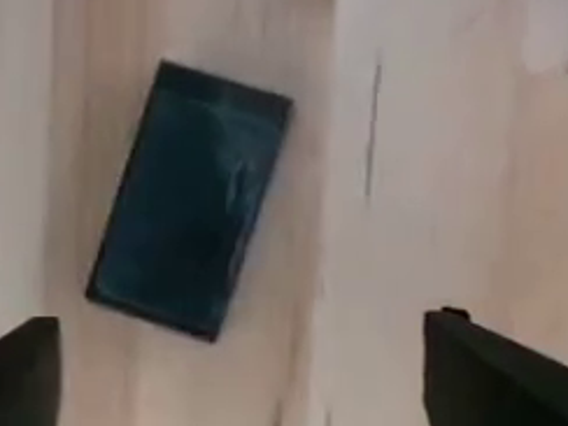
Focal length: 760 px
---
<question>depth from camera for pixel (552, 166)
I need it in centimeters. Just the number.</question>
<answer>19.3</answer>
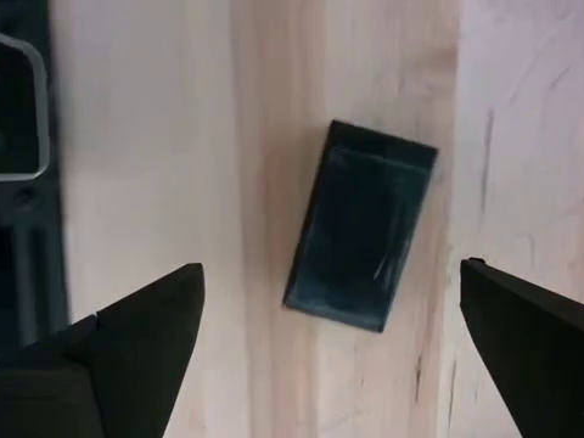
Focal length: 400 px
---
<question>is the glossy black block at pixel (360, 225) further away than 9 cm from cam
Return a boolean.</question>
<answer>True</answer>
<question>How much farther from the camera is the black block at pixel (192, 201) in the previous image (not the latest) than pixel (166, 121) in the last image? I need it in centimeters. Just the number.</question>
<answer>3.8</answer>
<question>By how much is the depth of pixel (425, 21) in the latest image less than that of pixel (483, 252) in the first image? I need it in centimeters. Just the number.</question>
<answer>6.6</answer>
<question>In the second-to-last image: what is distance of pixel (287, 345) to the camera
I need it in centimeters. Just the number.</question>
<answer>19.3</answer>
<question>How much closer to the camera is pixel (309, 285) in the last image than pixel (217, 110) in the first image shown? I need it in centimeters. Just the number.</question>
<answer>5.4</answer>
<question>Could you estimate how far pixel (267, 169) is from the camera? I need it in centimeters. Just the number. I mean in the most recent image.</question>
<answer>13.9</answer>
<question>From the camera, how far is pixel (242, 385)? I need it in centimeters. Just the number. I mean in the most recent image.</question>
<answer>15.1</answer>
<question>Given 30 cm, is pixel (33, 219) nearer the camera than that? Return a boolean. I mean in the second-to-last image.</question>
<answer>True</answer>
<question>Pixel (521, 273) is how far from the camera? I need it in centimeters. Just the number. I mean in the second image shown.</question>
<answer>13.3</answer>
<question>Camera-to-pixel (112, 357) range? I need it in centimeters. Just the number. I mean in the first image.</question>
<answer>19.4</answer>
